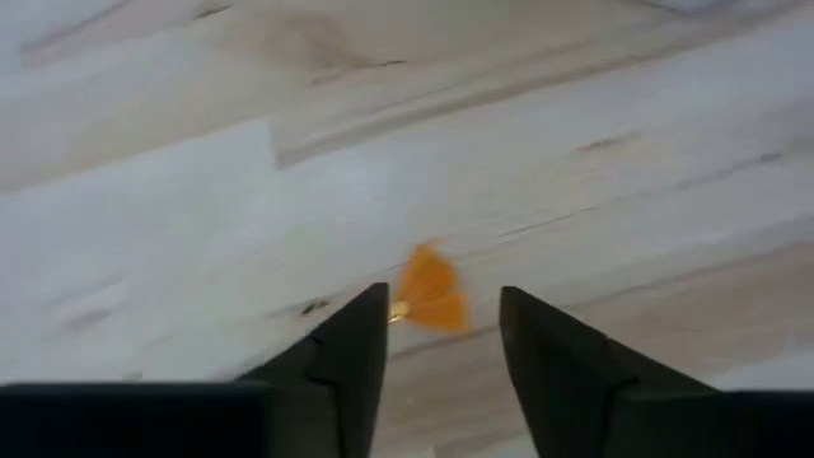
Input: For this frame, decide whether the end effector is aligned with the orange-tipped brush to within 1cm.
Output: no
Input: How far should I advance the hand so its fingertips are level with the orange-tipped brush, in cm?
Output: 3.5cm
